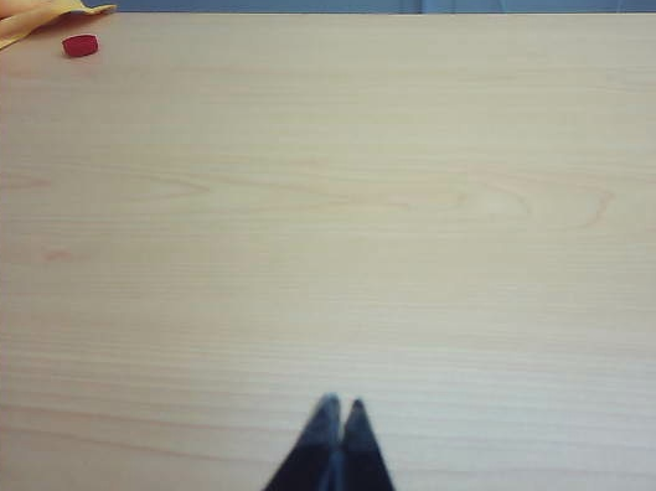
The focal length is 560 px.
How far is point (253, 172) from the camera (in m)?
0.402
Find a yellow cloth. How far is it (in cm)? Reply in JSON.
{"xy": [35, 10], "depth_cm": 65.4}
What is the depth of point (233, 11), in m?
1.914
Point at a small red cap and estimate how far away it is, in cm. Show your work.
Position in the image: (78, 45)
Endpoints: (62, 45), (98, 45)
Size in pixels = 98 − 62 = 36 px
Physical size ≈ 3.6 cm
Depth = focal length × physical size ÷ size in pixels = 560 × 3.6 ÷ 36 = 56.0 cm
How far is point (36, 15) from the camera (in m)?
0.651
